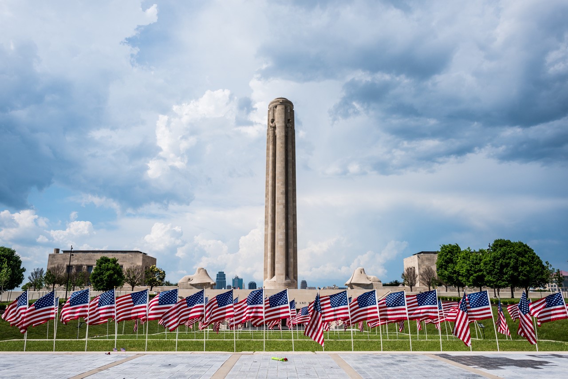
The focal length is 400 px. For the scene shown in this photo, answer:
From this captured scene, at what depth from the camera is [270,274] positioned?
62219 mm

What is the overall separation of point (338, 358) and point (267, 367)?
423cm

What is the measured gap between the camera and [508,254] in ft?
207

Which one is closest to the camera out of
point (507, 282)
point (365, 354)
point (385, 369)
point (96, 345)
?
point (385, 369)

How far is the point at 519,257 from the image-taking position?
204ft

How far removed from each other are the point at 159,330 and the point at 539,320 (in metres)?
37.9

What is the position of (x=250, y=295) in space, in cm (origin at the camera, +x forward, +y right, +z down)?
(2275, -187, 601)

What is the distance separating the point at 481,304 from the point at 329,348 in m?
8.87

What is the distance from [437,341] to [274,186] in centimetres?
4106

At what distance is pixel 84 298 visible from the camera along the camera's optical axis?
24.2 metres

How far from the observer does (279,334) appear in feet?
126

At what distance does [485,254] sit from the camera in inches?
2699

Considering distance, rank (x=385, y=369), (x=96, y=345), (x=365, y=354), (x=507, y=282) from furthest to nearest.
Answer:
(x=507, y=282) → (x=96, y=345) → (x=365, y=354) → (x=385, y=369)

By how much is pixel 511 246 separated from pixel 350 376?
200 feet

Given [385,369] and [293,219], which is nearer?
[385,369]

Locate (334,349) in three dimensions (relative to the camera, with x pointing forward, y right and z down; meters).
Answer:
(23.17, 2.93, 9.25)

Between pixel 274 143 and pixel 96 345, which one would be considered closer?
pixel 96 345

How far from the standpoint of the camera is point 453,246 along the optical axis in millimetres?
78625

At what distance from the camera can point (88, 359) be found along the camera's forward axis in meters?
18.9

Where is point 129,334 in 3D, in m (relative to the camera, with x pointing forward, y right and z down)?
(39.25, -15.10, 14.19)

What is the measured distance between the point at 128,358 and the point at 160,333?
23.4 metres

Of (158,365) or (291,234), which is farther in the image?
(291,234)

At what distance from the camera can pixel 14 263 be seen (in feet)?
258
